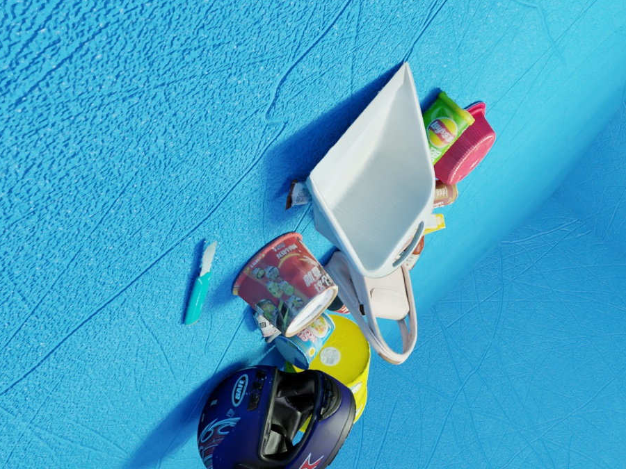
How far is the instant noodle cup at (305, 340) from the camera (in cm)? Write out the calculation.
Endpoints: (279, 353), (334, 326)
Physical size ≈ 13.3 cm
Apparent size = sqrt((334 - 279)^2 + (353 - 326)^2) = 61 px
Focal length ≈ 640 px
Distance = focal length * physical size / apparent size = 640 * 13.3 / 61 = 139.5 cm
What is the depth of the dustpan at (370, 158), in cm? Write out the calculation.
Endpoints: (407, 64), (370, 277)
Physical size ≈ 30.1 cm
Apparent size = sqrt((407 - 370)^2 + (277 - 64)^2) = 216 px
Distance = focal length * physical size / apparent size = 640 * 30.1 / 216 = 89.2 cm
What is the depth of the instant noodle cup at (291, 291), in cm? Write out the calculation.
Endpoints: (236, 295), (299, 233)
Physical size ≈ 13.5 cm
Apparent size = sqrt((299 - 236)^2 + (295 - 233)^2) = 88 px
Distance = focal length * physical size / apparent size = 640 * 13.5 / 88 = 98.2 cm
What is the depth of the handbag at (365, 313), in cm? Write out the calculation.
Endpoints: (334, 252), (406, 359)
Physical size ≈ 25.2 cm
Apparent size = sqrt((406 - 334)^2 + (359 - 252)^2) = 129 px
Distance = focal length * physical size / apparent size = 640 * 25.2 / 129 = 125.0 cm
